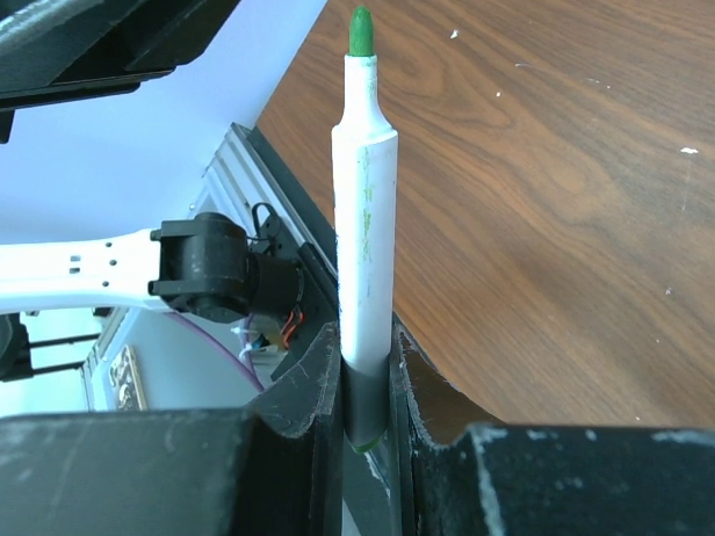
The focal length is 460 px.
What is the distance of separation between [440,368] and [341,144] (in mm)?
309

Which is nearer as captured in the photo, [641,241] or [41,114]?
[641,241]

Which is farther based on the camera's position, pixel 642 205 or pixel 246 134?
pixel 246 134

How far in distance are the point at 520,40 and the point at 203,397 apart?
52.8 cm

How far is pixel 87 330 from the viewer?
2.635 m

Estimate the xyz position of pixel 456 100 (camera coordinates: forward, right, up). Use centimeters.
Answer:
(40.2, 8.8, 14.8)

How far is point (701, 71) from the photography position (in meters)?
0.276

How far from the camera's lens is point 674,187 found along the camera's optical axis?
0.274 meters

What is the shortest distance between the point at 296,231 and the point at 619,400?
1.169 feet

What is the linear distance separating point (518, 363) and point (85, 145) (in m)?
0.580

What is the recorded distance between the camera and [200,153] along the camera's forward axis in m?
0.671

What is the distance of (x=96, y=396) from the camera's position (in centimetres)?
82.5

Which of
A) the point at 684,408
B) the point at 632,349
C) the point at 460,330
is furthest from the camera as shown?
the point at 460,330

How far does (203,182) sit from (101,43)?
1.998 feet

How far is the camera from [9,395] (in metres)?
2.302

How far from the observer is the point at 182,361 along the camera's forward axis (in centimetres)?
63.7

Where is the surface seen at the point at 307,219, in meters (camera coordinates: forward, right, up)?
(0.517, -0.056, 0.054)

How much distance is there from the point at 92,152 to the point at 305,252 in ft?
1.097

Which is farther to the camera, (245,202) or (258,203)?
(245,202)

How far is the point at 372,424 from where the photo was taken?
0.116 metres

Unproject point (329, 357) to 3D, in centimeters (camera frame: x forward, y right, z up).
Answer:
(11.0, -0.7, -2.2)

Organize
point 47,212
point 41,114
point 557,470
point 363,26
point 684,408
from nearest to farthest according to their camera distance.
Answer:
1. point 557,470
2. point 363,26
3. point 684,408
4. point 41,114
5. point 47,212

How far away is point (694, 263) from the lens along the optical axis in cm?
26.0
